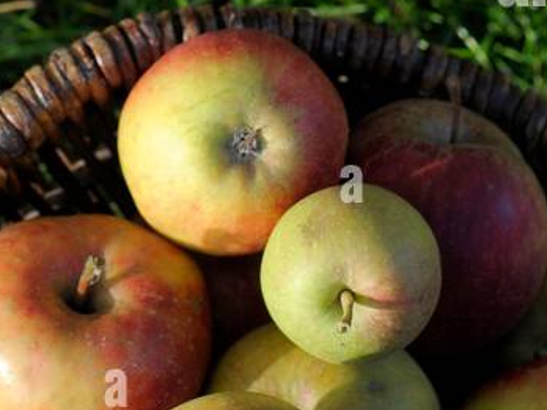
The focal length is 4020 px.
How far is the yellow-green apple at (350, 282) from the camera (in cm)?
114.3
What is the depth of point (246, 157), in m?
1.189
